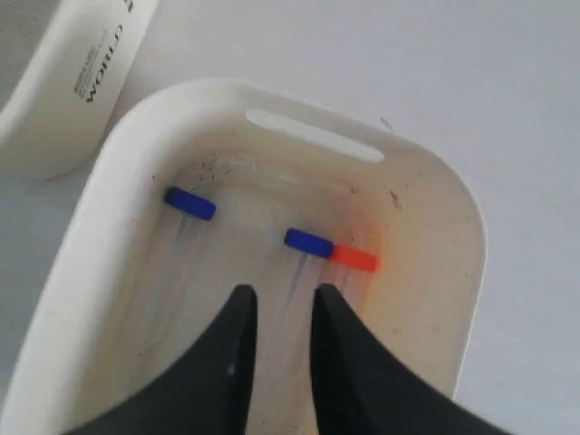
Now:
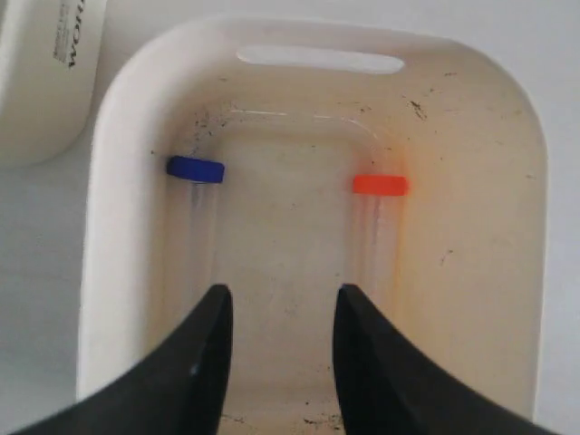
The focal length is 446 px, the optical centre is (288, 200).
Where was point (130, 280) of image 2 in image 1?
[99, 283]
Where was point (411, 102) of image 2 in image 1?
[391, 193]
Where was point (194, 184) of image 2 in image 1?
[185, 216]
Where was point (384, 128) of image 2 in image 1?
[368, 209]
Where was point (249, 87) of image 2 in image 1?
[254, 144]
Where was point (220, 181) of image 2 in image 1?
[209, 219]
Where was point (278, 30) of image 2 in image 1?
[280, 102]
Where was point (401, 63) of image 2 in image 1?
[381, 156]
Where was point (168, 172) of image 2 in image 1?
[165, 200]
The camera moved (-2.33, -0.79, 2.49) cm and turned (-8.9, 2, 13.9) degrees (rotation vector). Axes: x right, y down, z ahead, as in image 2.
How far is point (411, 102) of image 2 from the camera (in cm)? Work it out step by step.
In image 1: (391, 193)
Lens distortion: small
Without the rotation = (391, 193) rotated by (8.9, -2, -13.9) degrees = (363, 101)
Disparity in x = 363 - 411 = -48 px
Pixels from centre = 363 - 288 = 75 px
Depth = (focal length * move right - pixels from centre * move ahead) / disparity = (446 * (-2.33) - 75 * 2.49) / (-48) = (-1039.18 - 186.75) / (-48) = -1225.93 / (-48) = 25.5 cm
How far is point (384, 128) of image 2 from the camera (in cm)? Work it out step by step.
In image 1: (368, 209)
Lens distortion: small
Without the rotation = (368, 209) rotated by (8.9, -2, -13.9) degrees = (344, 122)
Disparity in x = 344 - 384 = -40 px
Pixels from centre = 344 - 288 = 56 px
Depth = (focal length * move right - pixels from centre * move ahead) / disparity = (446 * (-2.33) - 56 * 2.49) / (-40) = (-1039.18 - 139.44) / (-40) = -1178.62 / (-40) = 29.5 cm
